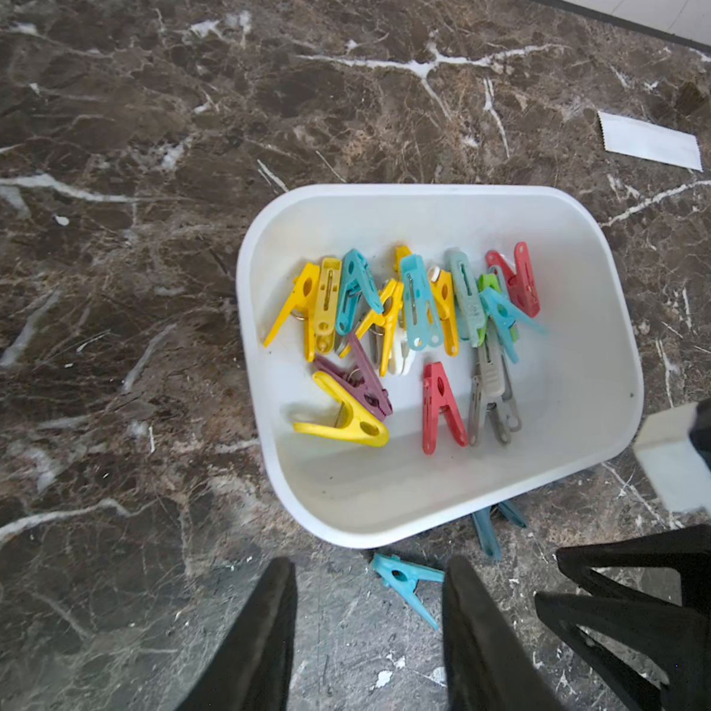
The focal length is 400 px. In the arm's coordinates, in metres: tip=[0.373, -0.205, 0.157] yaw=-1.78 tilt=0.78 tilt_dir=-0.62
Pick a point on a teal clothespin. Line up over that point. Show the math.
Teal clothespin: pixel (399, 573)
Where the gripper would land: (298, 528)
Error right in the picture ≈ 0.076 m
Error up in the picture ≈ -0.037 m
Picture right, in the arm's axes = (cos(yaw), sin(yaw)) = (cos(-1.78), sin(-1.78)) = (-0.208, -0.978)
Picture up, in the arm's axes = (-sin(yaw), cos(yaw)) = (0.978, -0.208)
Move = error right × picture right + error up × picture up = 0.076 × (-0.208, -0.978) + (-0.037) × (0.978, -0.208) = (-0.052, -0.067) m
Goal = tip + move = (0.373, -0.205) + (-0.052, -0.067) = (0.321, -0.272) m
Length of the move = √((-0.052)² + (-0.067)²) = 0.085 m
Already lined up (within 0.02 m)? 0.085 ≥ 0.02, so no
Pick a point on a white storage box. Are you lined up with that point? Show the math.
White storage box: pixel (363, 497)
Where the gripper would land: (298, 528)
Error right in the picture ≈ 0.048 m
Error up in the picture ≈ 0.006 m
Picture right, in the arm's axes = (cos(yaw), sin(yaw)) = (cos(-1.78), sin(-1.78)) = (-0.208, -0.978)
Picture up, in the arm's axes = (-sin(yaw), cos(yaw)) = (0.978, -0.208)
Move = error right × picture right + error up × picture up = 0.048 × (-0.208, -0.978) + 0.006 × (0.978, -0.208) = (-0.004, -0.048) m
Goal = tip + move = (0.373, -0.205) + (-0.004, -0.048) = (0.369, -0.253) m
Length of the move = √((-0.004)² + (-0.048)²) = 0.048 m
Lined up (within 0.02 m)? 0.048 ≥ 0.02, so no
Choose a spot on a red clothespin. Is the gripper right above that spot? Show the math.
Red clothespin: pixel (438, 391)
Where the gripper would land: (298, 528)
Error right in the picture ≈ 0.104 m
Error up in the picture ≈ 0.067 m
Picture right, in the arm's axes = (cos(yaw), sin(yaw)) = (cos(-1.78), sin(-1.78)) = (-0.208, -0.978)
Picture up, in the arm's axes = (-sin(yaw), cos(yaw)) = (0.978, -0.208)
Move = error right × picture right + error up × picture up = 0.104 × (-0.208, -0.978) + 0.067 × (0.978, -0.208) = (0.044, -0.116) m
Goal = tip + move = (0.373, -0.205) + (0.044, -0.116) = (0.417, -0.321) m
Length of the move = √(0.044² + (-0.116)²) = 0.124 m
Lined up (within 0.02 m)? 0.124 ≥ 0.02, so no
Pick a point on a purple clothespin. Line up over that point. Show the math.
Purple clothespin: pixel (367, 391)
Where the gripper would land: (298, 528)
Error right in the picture ≈ 0.052 m
Error up in the picture ≈ 0.064 m
Picture right, in the arm's axes = (cos(yaw), sin(yaw)) = (cos(-1.78), sin(-1.78)) = (-0.208, -0.978)
Picture up, in the arm's axes = (-sin(yaw), cos(yaw)) = (0.978, -0.208)
Move = error right × picture right + error up × picture up = 0.052 × (-0.208, -0.978) + 0.064 × (0.978, -0.208) = (0.052, -0.064) m
Goal = tip + move = (0.373, -0.205) + (0.052, -0.064) = (0.425, -0.269) m
Length of the move = √(0.052² + (-0.064)²) = 0.082 m
Already lined up (within 0.02 m)? 0.082 ≥ 0.02, so no
